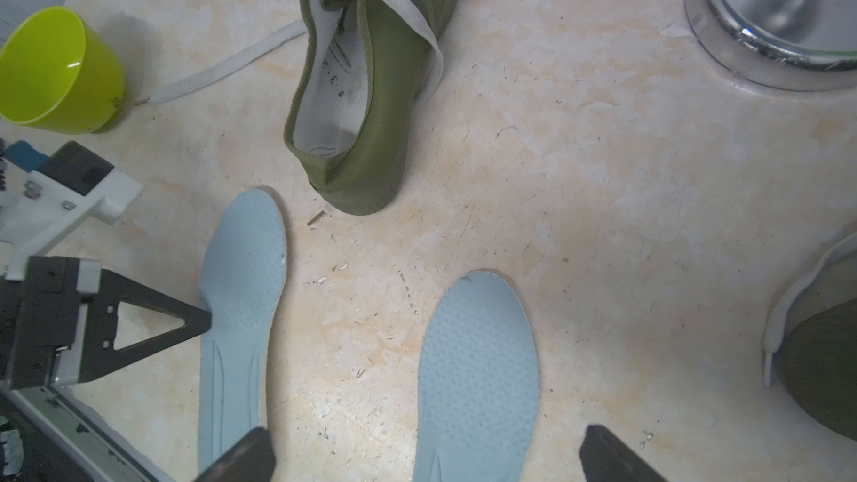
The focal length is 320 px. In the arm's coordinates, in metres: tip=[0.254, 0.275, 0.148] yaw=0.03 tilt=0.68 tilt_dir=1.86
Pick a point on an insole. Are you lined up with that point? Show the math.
Insole: at (479, 359)
Spot straight below the gripper: (468, 362)
Offset right in the image ~ 0.008 m
Offset up in the image ~ 0.002 m
Image right, in the arm's axes = (cos(yaw), sin(yaw)) = (cos(0.03), sin(0.03)) = (1.000, 0.030)
Image up, in the arm's axes = (-sin(yaw), cos(yaw)) = (-0.030, 1.000)
Move = offset right * image right + offset up * image up = 0.008 * (1.000, 0.030) + 0.002 * (-0.030, 1.000) = (0.008, 0.002) m
Goal = tip + move = (0.254, 0.275) + (0.008, 0.002) = (0.262, 0.277) m
Distance to move = sqrt(0.008**2 + 0.002**2) = 0.008 m
Lined up (within 0.02 m)? 0.008 < 0.02, so yes
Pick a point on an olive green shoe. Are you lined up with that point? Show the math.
Olive green shoe: at (376, 2)
Spot straight below the gripper: (468, 362)
Offset right in the image ~ -0.049 m
Offset up in the image ~ 0.212 m
Image right, in the arm's axes = (cos(yaw), sin(yaw)) = (cos(0.03), sin(0.03)) = (1.000, 0.030)
Image up, in the arm's axes = (-sin(yaw), cos(yaw)) = (-0.030, 1.000)
Move = offset right * image right + offset up * image up = -0.049 * (1.000, 0.030) + 0.212 * (-0.030, 1.000) = (-0.055, 0.211) m
Goal = tip + move = (0.254, 0.275) + (-0.055, 0.211) = (0.199, 0.486) m
Distance to move = sqrt((-0.055)**2 + 0.211**2) = 0.218 m
Lined up (within 0.02 m)? 0.218 >= 0.02, so no
